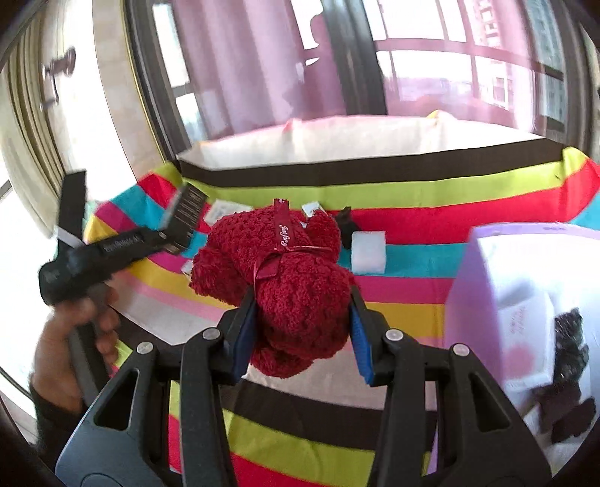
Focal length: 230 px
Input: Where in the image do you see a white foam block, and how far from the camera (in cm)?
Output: x=369, y=251, 28.9 cm
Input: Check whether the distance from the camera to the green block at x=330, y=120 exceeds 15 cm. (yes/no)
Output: I don't see the green block anywhere in the frame.
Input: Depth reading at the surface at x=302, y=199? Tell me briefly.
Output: Approximately 41.2 cm.
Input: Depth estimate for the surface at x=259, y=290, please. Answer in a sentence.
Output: Its depth is about 10.9 cm.
